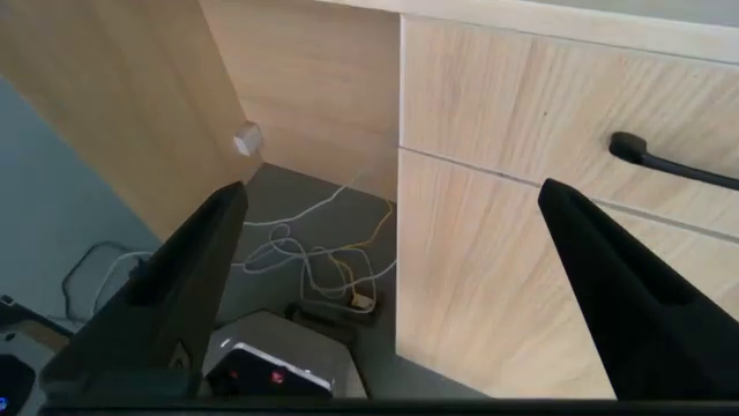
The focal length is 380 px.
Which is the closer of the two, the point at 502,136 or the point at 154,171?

the point at 502,136

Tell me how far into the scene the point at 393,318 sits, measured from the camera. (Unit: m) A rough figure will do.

approximately 1.09 m

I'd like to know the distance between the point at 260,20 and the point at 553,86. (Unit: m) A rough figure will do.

approximately 0.88 m

